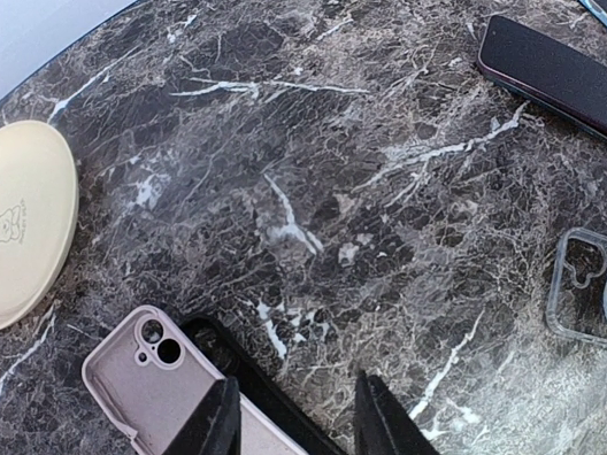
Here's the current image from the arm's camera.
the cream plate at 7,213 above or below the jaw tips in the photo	above
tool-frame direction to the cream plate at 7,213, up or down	down
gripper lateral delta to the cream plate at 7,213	26.6 centimetres to the left
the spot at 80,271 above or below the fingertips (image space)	above
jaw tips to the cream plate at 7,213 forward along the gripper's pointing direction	20.3 centimetres
